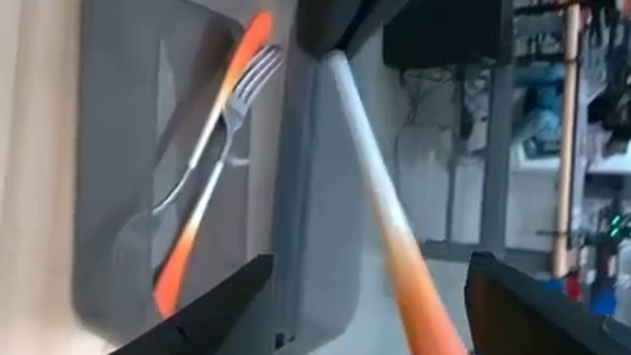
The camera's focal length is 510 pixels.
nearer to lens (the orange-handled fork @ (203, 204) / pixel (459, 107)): the orange-handled fork @ (203, 204)
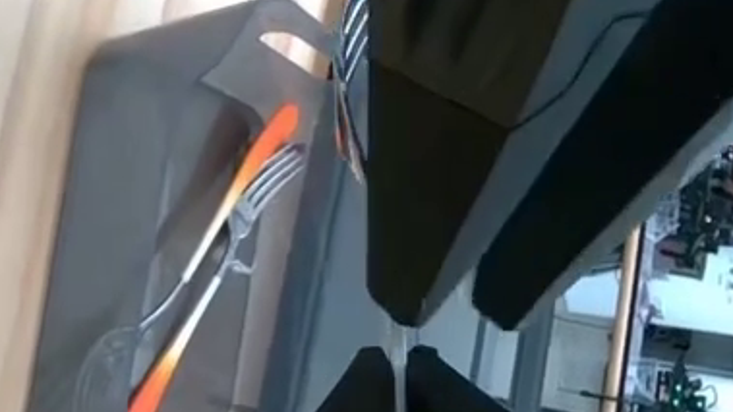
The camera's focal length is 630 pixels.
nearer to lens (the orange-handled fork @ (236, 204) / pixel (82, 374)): pixel (82, 374)
